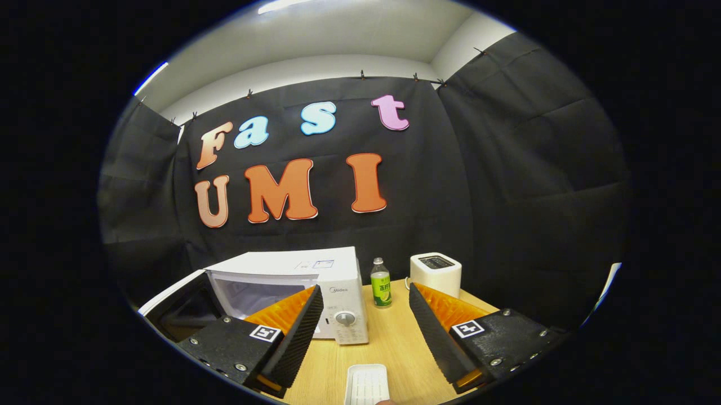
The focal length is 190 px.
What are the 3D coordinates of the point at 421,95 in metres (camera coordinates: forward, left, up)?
(0.885, -0.373, 0.790)

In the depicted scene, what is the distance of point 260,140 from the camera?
791 mm

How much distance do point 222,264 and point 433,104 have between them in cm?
133.5

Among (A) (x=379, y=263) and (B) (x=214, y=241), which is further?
(B) (x=214, y=241)

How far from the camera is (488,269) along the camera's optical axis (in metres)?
0.714

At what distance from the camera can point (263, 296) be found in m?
0.511

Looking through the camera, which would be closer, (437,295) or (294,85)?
(437,295)

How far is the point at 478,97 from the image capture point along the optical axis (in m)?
0.666

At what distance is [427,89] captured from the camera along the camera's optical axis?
0.898 m

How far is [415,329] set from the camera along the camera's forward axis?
0.364 m

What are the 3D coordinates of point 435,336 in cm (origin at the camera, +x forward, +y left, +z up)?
(7.1, -4.2, -8.4)

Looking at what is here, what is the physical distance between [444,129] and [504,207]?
585 millimetres

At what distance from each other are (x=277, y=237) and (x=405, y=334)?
0.698 meters

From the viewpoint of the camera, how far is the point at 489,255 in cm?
72.8

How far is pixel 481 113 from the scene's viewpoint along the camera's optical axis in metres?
0.690

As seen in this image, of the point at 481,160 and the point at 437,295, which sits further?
the point at 481,160

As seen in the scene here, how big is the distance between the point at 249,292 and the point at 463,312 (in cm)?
67.7

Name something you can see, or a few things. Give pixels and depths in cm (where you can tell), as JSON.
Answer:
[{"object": "green-labelled bottle", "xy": [381, 283], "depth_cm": 51.1}, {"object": "white microwave", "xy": [315, 270], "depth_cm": 36.1}, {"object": "white toaster", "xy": [435, 271], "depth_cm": 44.3}, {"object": "small white food tray", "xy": [367, 384]}]
